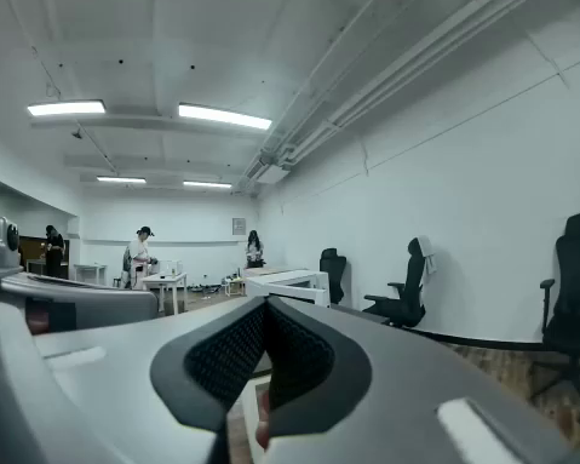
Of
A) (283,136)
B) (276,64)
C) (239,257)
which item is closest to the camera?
(276,64)

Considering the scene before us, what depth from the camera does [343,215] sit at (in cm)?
292.9

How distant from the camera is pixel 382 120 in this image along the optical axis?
2135 mm

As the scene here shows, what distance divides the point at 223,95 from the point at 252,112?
64.2cm

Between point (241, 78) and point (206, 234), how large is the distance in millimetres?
4488

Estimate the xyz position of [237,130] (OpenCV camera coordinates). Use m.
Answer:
(-0.969, -1.935, 3.062)

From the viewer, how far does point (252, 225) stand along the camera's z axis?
6.17 meters

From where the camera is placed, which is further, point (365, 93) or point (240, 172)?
point (240, 172)

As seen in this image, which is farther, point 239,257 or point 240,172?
point 239,257

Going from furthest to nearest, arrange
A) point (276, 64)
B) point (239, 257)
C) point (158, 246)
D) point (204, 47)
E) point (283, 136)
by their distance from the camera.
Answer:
point (239, 257), point (158, 246), point (283, 136), point (276, 64), point (204, 47)

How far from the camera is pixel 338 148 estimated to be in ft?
9.55

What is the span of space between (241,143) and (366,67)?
9.165 feet

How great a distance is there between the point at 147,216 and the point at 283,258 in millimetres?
4214

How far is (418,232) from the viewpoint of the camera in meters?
1.90

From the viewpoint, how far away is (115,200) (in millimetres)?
3969

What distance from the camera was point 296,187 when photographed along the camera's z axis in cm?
413.4

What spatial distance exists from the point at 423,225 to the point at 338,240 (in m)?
1.39

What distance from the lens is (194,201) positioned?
17.114 feet

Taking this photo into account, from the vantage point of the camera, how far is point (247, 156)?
4.20 meters

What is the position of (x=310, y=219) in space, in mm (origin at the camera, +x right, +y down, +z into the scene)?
(418, -242, 3696)

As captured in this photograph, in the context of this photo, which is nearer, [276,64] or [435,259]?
[435,259]

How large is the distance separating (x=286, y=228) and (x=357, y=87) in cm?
333.1

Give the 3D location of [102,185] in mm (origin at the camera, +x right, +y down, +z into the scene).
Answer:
(-5591, -1242, 3726)
